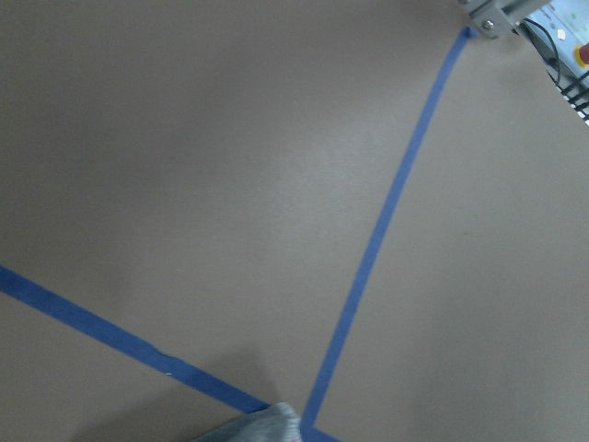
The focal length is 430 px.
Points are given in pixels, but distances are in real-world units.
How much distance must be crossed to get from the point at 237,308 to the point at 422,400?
15.3 cm

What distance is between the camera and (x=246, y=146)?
0.264 metres

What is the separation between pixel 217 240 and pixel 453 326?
0.631 feet

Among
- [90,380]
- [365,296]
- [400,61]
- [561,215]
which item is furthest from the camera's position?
[561,215]

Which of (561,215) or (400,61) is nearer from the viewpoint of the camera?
(400,61)

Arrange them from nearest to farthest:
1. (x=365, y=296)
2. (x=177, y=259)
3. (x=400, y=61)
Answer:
(x=177, y=259) → (x=365, y=296) → (x=400, y=61)

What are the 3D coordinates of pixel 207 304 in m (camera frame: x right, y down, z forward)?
(-0.049, 0.046, 0.240)

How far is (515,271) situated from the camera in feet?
1.193

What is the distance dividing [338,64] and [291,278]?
0.157m

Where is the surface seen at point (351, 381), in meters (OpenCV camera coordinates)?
(0.036, 0.102, 0.275)

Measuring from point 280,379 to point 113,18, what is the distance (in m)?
0.227

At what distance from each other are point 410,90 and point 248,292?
0.674 ft

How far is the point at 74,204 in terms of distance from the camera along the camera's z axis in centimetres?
21.6

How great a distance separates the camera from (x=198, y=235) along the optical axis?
0.243 m

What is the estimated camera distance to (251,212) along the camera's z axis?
260mm

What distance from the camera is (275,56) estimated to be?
283 millimetres

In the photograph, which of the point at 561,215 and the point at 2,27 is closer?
the point at 2,27

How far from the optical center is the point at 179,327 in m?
0.231

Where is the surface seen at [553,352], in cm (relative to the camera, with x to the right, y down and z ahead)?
(22.6, 11.3, 37.1)

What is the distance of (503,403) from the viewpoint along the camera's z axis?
335mm

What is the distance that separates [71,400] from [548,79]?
0.483 m

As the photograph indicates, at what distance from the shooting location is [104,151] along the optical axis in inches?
8.89

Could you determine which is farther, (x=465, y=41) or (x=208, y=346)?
(x=465, y=41)
